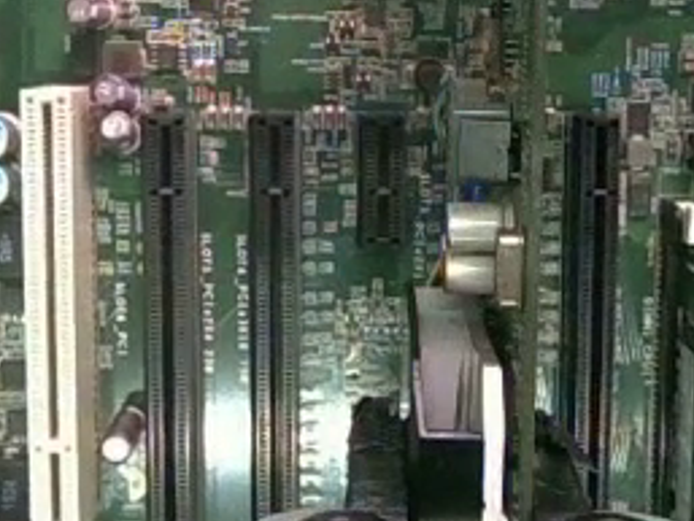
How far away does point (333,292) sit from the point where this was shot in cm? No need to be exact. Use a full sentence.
From the lens, point (333,292) is about 21cm away.

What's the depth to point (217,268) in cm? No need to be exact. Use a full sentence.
Point (217,268) has a depth from the camera of 21cm.

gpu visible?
yes

